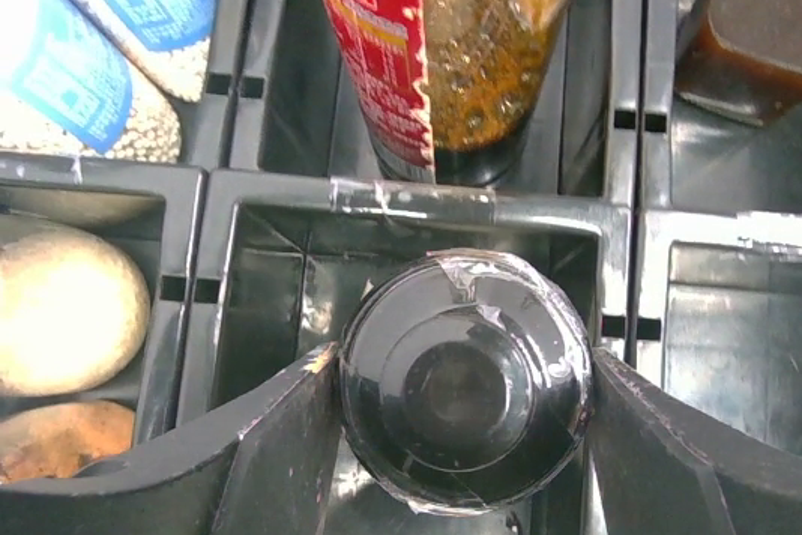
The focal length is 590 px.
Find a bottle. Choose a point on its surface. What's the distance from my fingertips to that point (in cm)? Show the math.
Where the fingertips would meet: at (463, 362), depth ~ 14.9 cm
Bottle: at (466, 356), depth ~ 12.1 cm
Forward = object depth - fingertip depth = 12.1 - 14.9 = -2.8 cm
Right of the fingertips ~ 0.1 cm
Down from the fingertips ~ -0.5 cm
Total distance = sqrt(forward**2 + right**2 + down**2) = sqrt((-2.8)**2 + 0.1**2 + (-0.5)**2) = 2.8 cm
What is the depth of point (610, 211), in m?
0.165
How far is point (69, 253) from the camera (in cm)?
20.3
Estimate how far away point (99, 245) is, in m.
0.215
